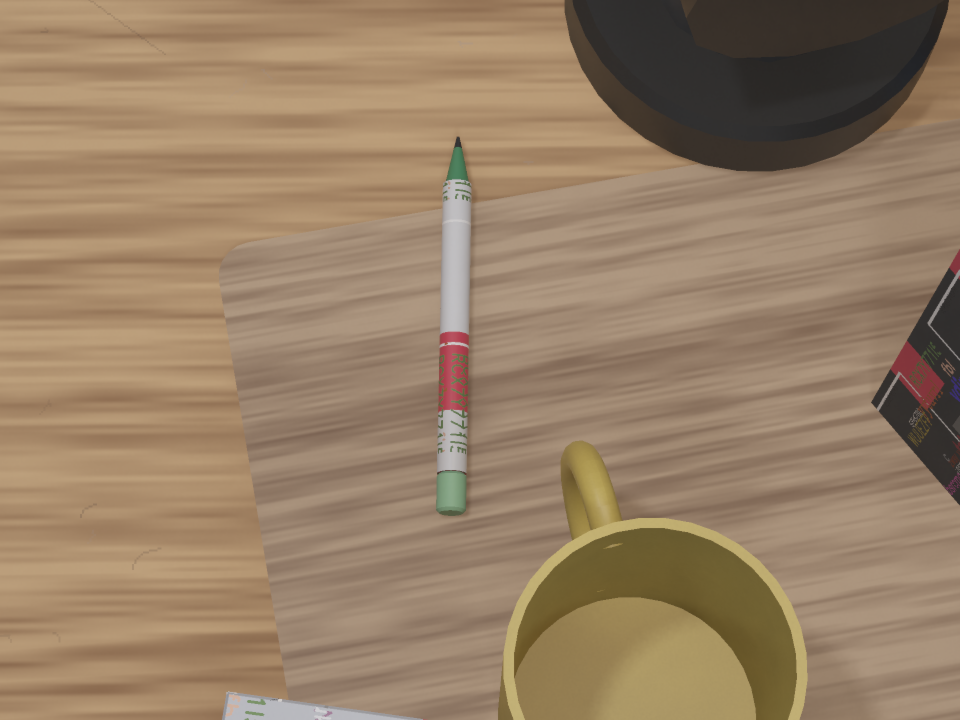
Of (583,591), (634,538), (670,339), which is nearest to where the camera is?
(634,538)

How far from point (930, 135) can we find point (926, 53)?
0.120 feet

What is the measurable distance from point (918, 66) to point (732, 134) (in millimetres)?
69

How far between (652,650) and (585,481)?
0.310ft

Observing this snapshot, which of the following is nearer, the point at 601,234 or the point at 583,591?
the point at 583,591

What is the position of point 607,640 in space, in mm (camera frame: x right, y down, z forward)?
(42, 92, 792)

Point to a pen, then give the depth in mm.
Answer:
(454,338), 816 mm

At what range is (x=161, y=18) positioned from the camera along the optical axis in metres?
0.86

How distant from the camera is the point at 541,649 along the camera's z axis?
31.13 inches

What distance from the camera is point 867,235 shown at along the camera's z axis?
839 mm

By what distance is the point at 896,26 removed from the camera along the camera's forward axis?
82.4 centimetres

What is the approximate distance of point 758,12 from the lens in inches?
28.93

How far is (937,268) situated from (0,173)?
32.6 centimetres

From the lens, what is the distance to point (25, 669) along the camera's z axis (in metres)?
0.79

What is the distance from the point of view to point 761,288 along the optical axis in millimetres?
833

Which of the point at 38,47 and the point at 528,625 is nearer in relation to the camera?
the point at 528,625

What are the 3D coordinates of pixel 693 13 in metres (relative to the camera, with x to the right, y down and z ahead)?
(0.064, -0.103, 0.723)

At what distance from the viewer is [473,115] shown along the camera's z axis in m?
0.85
